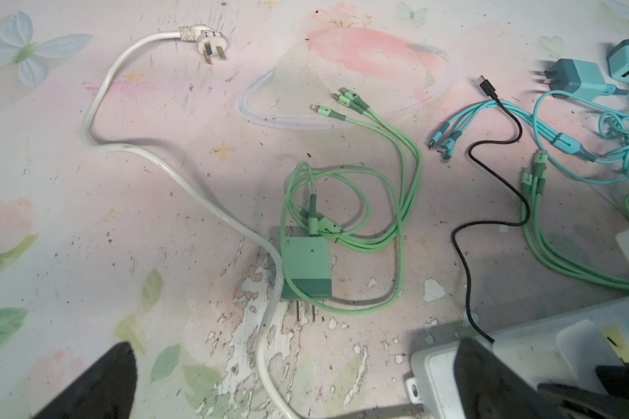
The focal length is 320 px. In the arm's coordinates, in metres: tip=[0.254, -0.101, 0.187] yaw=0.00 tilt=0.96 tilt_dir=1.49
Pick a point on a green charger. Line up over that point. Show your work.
Green charger: pixel (305, 266)
Spot straight below the gripper: (265, 354)
Gap right in the image ≈ 0.031 m
Gap up in the image ≈ 0.057 m
Image right, in the arm's axes = (cos(yaw), sin(yaw)) = (cos(0.00), sin(0.00)) = (1.000, 0.000)
Image up, in the arm's axes = (-sin(yaw), cos(yaw)) = (0.000, 1.000)
Move = gap right × image right + gap up × image up = 0.031 × (1.000, 0.000) + 0.057 × (0.000, 1.000) = (0.031, 0.057) m
New position = tip + move = (0.254, -0.101) + (0.031, 0.057) = (0.285, -0.044) m
Length of the move = √(0.031² + 0.057²) = 0.065 m
Already lined up (within 0.02 m)? 0.065 ≥ 0.02, so no
